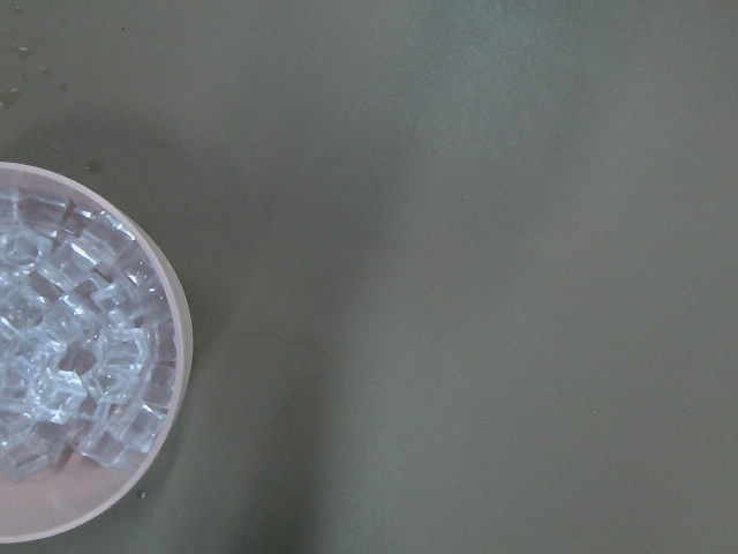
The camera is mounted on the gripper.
Query: For this image, determine the depth of pixel (587, 283).
Result: Roughly 0.366 m
Query: What's the depth to pixel (356, 531)?
Result: Roughly 0.372 m
Query: Any idea how far pixel (587, 283) is from pixel (356, 531)?
Result: Roughly 0.235 m
Query: Range to pixel (234, 159)?
Result: Roughly 0.367 m
Query: For this image, determine the depth of pixel (465, 368).
Result: Roughly 0.368 m
Query: In the actual world, pixel (42, 139) is how far from pixel (234, 159)?
Result: Roughly 0.135 m
